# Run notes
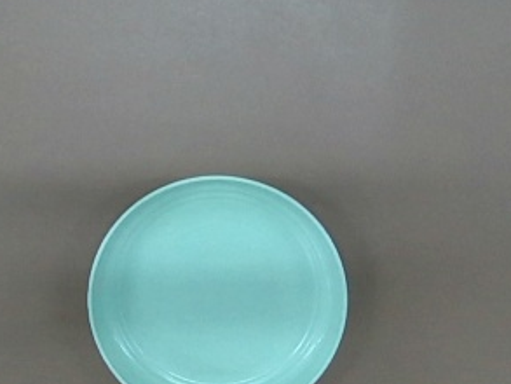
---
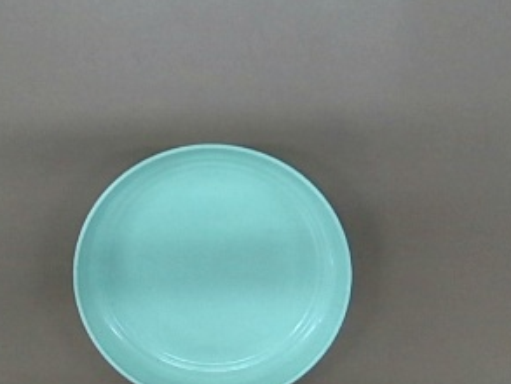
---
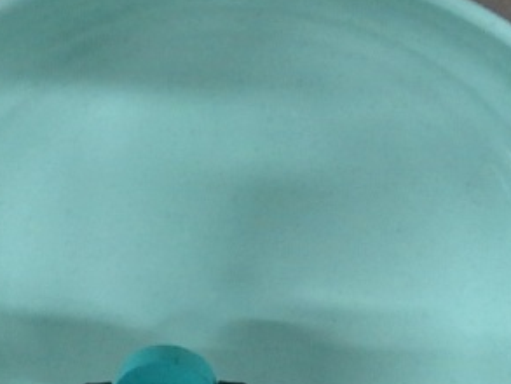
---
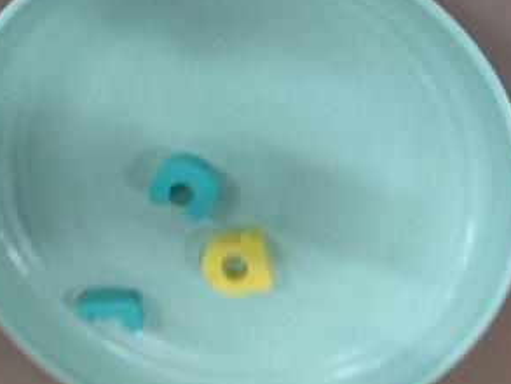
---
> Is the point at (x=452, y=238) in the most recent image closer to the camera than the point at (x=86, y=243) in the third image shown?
no
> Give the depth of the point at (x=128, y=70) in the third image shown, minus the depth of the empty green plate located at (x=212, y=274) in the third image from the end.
-356 millimeters
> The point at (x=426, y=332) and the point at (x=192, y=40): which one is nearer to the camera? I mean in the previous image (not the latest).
the point at (x=192, y=40)
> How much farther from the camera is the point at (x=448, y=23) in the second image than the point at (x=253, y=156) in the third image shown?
319 millimeters
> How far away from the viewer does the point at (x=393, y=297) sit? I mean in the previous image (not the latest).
171 millimeters
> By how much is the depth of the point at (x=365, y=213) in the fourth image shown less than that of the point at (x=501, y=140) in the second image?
250 millimeters
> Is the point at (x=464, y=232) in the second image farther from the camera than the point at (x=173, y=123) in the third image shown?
yes
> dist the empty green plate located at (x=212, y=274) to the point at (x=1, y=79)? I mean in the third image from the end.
208 millimeters
